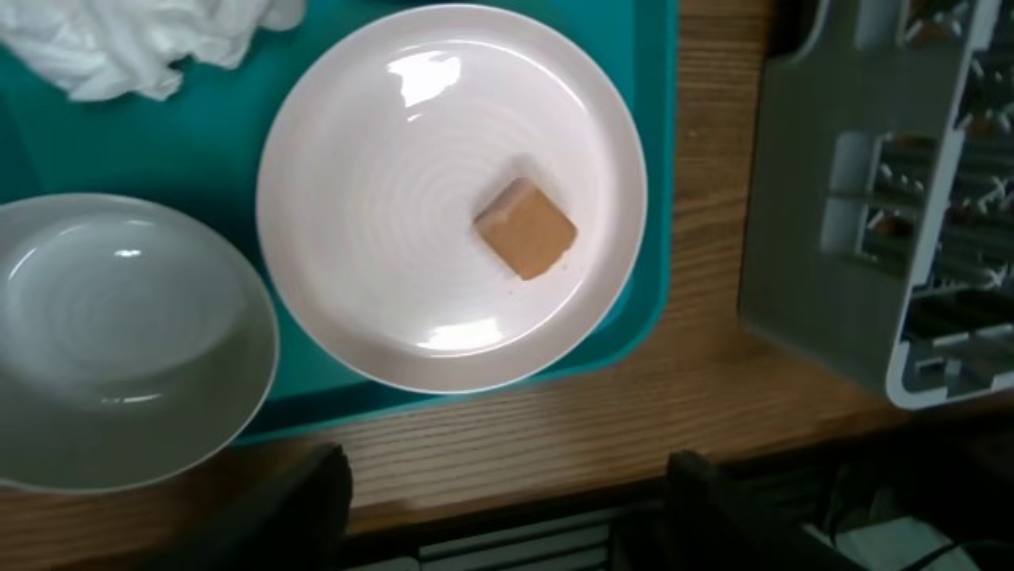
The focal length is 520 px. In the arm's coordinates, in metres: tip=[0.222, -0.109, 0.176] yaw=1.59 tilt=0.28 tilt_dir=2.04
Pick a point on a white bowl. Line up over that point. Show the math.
White bowl: at (455, 100)
Spot straight below the gripper: (416, 237)
Gap right in the picture ≈ 0.020 m
Gap up in the picture ≈ 0.066 m
Picture right, in the arm's axes = (cos(yaw), sin(yaw)) = (cos(1.59), sin(1.59)) = (-0.019, 1.000)
Picture up, in the arm's axes = (-sin(yaw), cos(yaw)) = (-1.000, -0.019)
Move = gap right · picture right + gap up · picture up = 0.020 · (-0.019, 1.000) + 0.066 · (-1.000, -0.019) = (-0.066, 0.019) m
Target = tip + move = (0.222, -0.109) + (-0.066, 0.019) = (0.156, -0.090) m
Distance to move = √((-0.066)² + 0.019²) = 0.069 m
Lined up already (within 0.02 m)? 0.069 ≥ 0.02, so no
